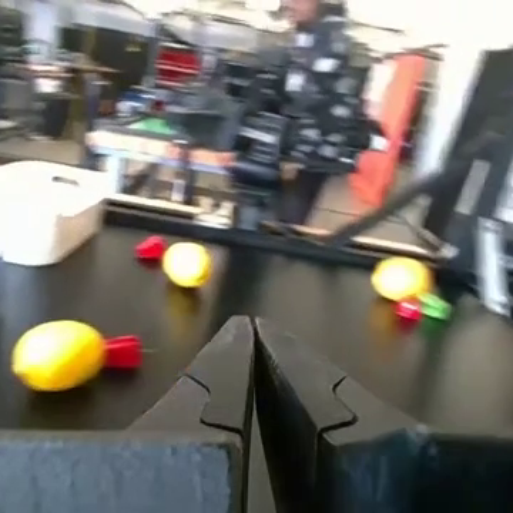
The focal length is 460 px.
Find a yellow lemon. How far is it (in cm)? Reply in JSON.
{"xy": [60, 349], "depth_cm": 32.8}
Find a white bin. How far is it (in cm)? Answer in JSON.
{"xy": [26, 205], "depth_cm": 51.6}
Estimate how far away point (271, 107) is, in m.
0.59
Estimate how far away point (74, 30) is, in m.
4.25
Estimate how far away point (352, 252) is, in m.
0.74
